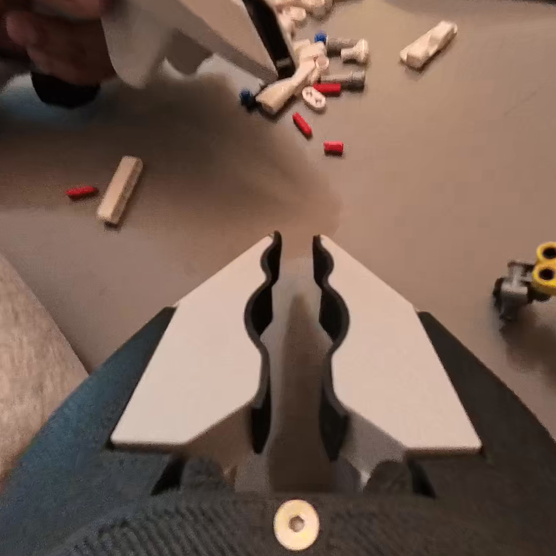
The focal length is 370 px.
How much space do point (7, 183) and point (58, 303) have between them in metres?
0.09

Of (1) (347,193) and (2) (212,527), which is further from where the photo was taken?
(1) (347,193)

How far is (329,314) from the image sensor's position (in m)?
0.11

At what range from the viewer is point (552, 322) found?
14.3 cm

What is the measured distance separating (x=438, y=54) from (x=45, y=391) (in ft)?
0.82

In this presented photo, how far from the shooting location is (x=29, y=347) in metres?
0.15

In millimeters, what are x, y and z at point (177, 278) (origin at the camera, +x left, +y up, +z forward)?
(48, 0, 182)

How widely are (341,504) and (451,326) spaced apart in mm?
118

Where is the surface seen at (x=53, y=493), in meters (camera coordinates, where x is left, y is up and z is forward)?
(0.034, -0.033, 0.060)

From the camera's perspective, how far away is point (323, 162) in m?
0.19

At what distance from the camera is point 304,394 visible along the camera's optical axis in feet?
0.50

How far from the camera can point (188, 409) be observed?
7.1cm

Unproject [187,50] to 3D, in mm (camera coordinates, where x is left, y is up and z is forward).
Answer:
(42, 109, 176)

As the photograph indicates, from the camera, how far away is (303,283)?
0.17 metres

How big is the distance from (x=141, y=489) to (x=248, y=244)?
0.432 ft

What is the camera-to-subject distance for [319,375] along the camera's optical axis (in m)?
0.15

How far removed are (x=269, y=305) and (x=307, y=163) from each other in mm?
107

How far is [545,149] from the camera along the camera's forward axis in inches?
6.64

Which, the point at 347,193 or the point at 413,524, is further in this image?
the point at 347,193

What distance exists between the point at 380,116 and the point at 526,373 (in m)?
0.14
